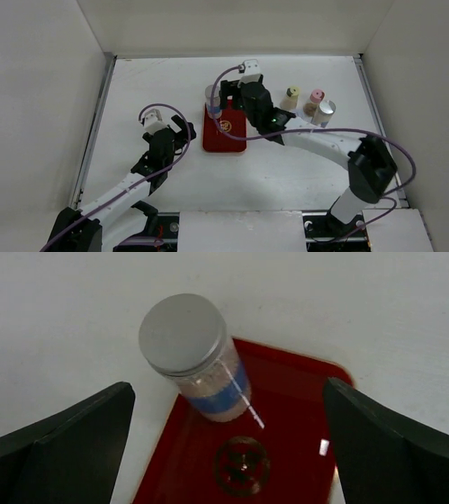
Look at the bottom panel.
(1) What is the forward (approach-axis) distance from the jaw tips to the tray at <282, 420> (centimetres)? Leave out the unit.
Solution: 8.3
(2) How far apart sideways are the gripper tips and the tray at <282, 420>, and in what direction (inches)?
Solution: right 1.9
